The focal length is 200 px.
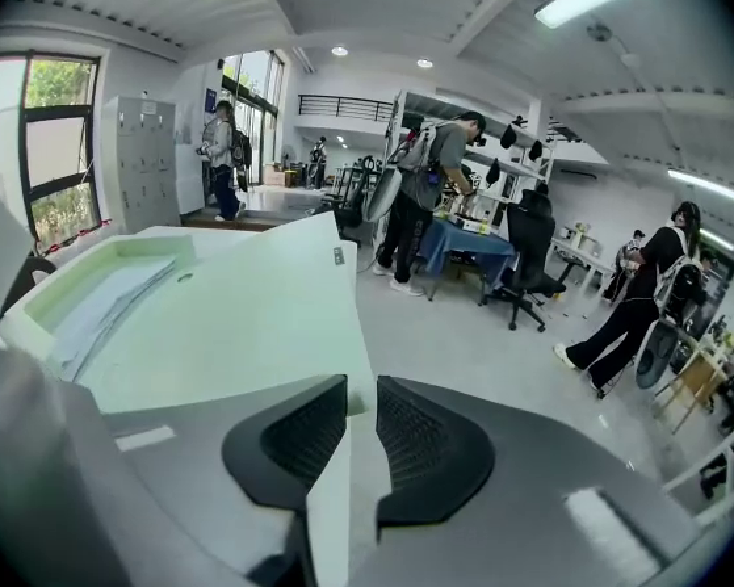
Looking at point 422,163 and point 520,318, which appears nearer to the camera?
point 422,163

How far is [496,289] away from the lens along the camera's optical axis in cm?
194.1

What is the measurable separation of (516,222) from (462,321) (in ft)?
3.092

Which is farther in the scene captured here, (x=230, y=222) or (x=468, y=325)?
(x=230, y=222)

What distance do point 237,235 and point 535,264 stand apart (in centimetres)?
186.7

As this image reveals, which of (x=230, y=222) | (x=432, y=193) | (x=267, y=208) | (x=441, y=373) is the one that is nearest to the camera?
(x=441, y=373)

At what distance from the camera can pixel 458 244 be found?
139.7 centimetres

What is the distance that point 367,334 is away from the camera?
1.285 meters

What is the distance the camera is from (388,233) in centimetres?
175.2

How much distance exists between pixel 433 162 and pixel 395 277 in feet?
3.229

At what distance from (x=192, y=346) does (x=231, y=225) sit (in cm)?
280.5

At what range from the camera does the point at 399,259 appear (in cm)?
163.9

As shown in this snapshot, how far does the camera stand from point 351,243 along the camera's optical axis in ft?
1.655

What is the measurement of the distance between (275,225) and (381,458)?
2.570 metres

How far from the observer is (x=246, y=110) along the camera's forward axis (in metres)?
3.285

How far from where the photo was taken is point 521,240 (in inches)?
52.50

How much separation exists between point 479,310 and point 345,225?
1707 millimetres

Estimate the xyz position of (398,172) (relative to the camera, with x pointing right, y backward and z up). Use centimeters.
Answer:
(23.0, -125.9, 85.7)

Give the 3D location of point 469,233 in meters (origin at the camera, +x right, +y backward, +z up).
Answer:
(0.810, -1.423, 0.467)

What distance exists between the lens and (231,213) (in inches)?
89.09

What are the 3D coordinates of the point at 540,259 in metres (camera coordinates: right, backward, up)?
(1.336, -1.235, 0.242)

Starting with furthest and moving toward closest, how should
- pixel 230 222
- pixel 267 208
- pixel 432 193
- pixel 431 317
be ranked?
pixel 267 208, pixel 230 222, pixel 431 317, pixel 432 193

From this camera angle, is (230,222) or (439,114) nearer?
(439,114)
